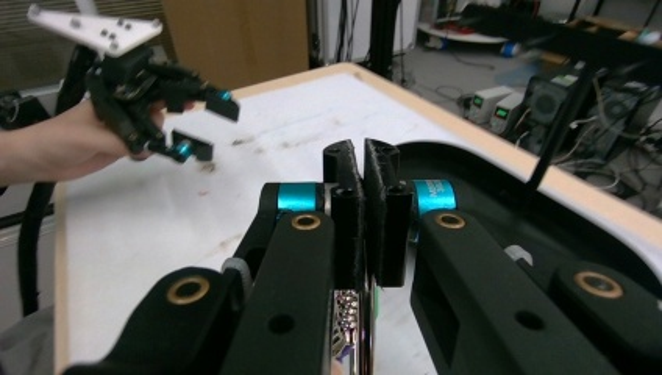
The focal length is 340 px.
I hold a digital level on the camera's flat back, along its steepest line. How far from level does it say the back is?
50°
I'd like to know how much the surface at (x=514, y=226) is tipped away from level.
2°
